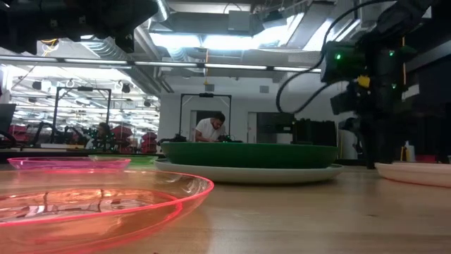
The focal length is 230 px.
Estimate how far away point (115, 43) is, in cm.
40.0
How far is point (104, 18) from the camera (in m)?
0.314
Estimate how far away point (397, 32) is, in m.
0.392
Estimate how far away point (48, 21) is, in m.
0.326
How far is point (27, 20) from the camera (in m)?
0.325
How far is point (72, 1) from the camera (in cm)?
26.8
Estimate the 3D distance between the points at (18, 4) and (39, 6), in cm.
3.4
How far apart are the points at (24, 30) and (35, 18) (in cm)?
2.9
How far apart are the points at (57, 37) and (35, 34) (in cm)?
2.7
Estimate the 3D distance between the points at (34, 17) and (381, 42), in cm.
55.6
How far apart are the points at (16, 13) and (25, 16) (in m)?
0.013
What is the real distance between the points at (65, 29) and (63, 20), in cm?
1.5
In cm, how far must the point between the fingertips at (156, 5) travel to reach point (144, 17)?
2.5
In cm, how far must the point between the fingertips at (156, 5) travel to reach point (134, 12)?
3.5
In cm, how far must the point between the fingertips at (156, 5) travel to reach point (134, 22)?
4.3
